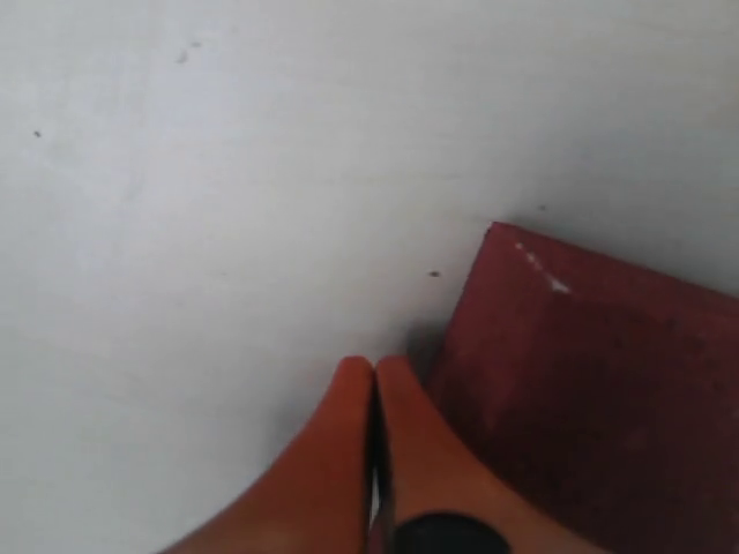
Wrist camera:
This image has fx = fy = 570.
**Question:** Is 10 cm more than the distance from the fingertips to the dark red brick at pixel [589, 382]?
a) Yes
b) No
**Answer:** a

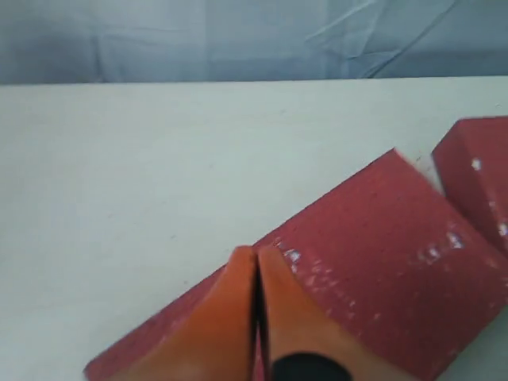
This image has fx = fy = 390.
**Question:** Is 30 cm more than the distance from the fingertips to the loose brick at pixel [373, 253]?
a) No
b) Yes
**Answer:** b

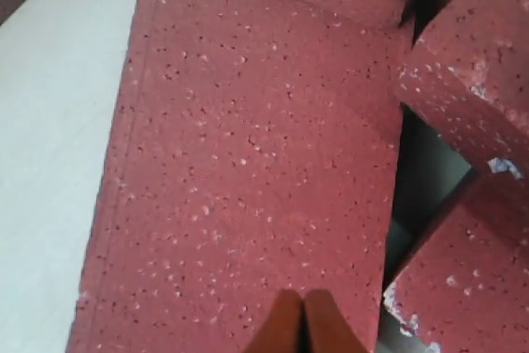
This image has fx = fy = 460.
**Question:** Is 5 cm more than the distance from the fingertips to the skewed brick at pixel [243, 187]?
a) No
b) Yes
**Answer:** a

